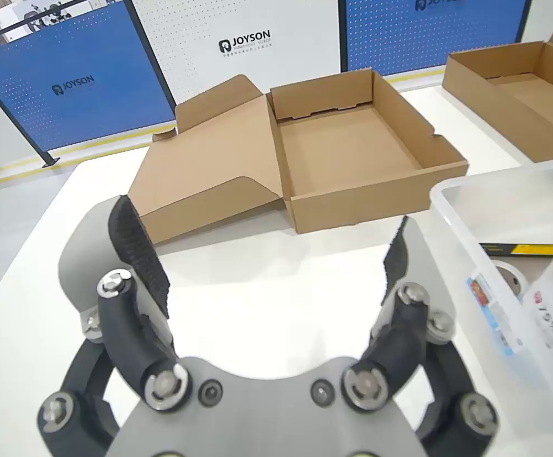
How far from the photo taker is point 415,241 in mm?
106

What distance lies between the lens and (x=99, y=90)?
2151 mm

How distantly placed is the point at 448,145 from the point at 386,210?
0.111m

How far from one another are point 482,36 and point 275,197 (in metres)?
2.898

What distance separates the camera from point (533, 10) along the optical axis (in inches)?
72.69

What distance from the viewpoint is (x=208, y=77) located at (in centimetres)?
212.2

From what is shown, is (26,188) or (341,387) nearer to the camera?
(341,387)

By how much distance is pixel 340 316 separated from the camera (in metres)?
0.278

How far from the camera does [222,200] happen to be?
30.7cm

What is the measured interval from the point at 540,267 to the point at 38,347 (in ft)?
1.907

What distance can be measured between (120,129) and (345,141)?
8.844 ft

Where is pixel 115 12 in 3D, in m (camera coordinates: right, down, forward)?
(-1.202, -1.595, 1.746)

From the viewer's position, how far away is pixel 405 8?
1795 mm

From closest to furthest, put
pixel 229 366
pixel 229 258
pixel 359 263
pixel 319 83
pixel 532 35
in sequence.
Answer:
pixel 229 366, pixel 359 263, pixel 229 258, pixel 319 83, pixel 532 35

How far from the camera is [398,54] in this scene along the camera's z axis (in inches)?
81.03

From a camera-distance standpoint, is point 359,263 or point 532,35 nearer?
point 359,263

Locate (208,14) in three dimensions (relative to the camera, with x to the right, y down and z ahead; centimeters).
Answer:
(-50.5, -158.0, 178.6)

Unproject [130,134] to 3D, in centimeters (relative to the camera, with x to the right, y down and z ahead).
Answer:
(-143.7, -91.8, 249.6)

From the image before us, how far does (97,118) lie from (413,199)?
290.8cm

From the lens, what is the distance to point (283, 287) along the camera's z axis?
0.311m

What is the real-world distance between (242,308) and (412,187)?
239 mm

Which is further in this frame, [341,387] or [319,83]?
[319,83]

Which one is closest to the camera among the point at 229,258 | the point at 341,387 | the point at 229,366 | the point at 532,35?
the point at 341,387
